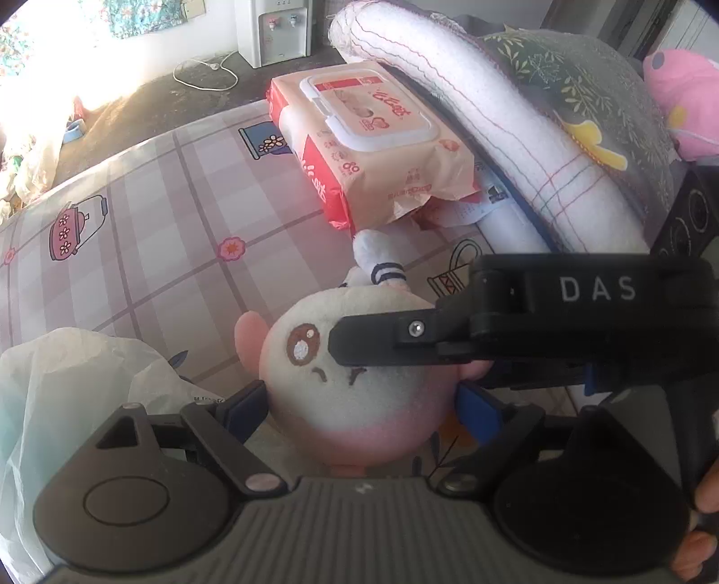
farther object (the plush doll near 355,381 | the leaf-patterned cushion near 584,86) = The leaf-patterned cushion.
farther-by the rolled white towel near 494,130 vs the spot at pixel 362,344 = 10.1 cm.
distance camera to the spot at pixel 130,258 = 21.3 cm.
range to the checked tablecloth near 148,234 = 22.3 cm.
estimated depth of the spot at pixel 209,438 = 7.5 cm.
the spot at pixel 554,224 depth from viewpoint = 21.2 cm.
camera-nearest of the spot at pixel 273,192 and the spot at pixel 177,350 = The spot at pixel 177,350.
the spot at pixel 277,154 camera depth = 26.2 cm.
